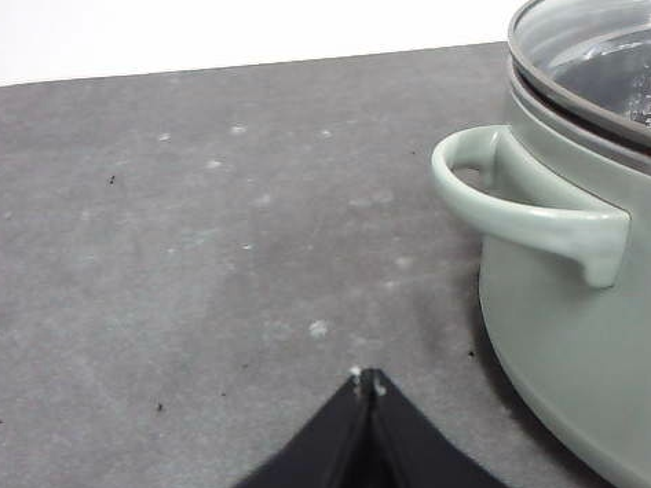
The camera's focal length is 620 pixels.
The depth of the spot at x=598, y=459 is 8 in.
The camera is separated from the spot at x=351, y=2 by 29 in.
The estimated depth of the spot at x=103, y=201 from the camera is 19 in.
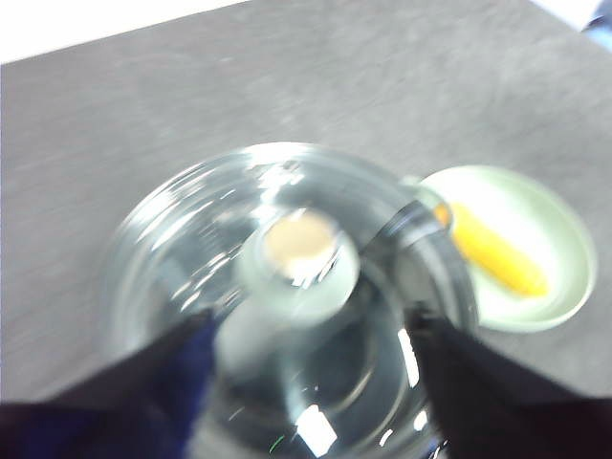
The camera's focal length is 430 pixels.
The depth of the spot at x=295, y=106 is 23 in.
The camera is separated from the spot at x=345, y=58 by 26 in.
The estimated depth of the spot at x=251, y=167 from the camera is 13 in.
